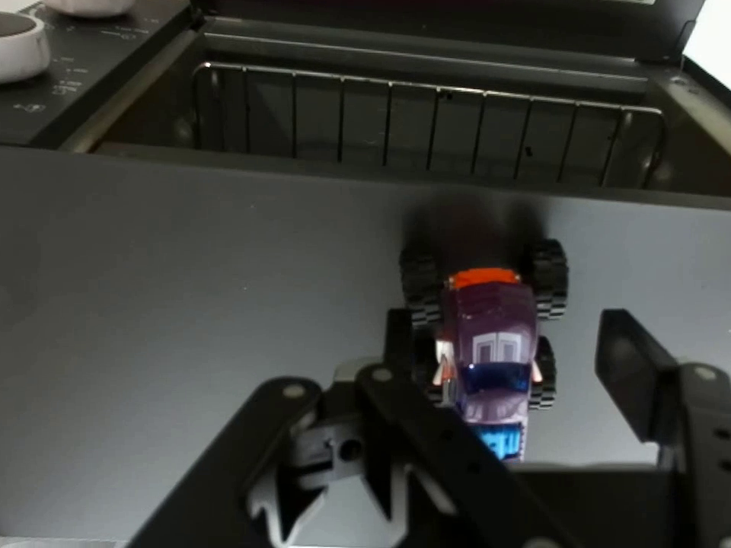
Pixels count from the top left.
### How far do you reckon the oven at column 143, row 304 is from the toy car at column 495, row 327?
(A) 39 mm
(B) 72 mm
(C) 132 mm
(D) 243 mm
C

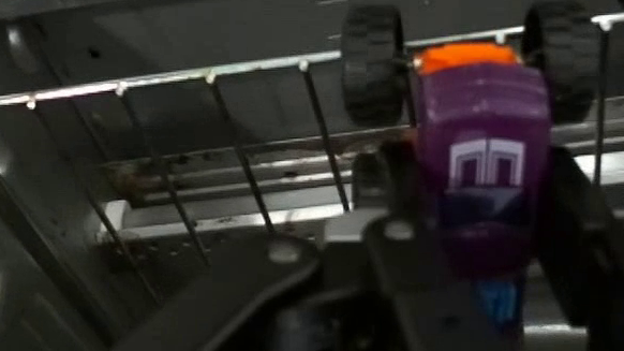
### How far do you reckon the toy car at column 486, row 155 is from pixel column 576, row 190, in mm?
19 mm

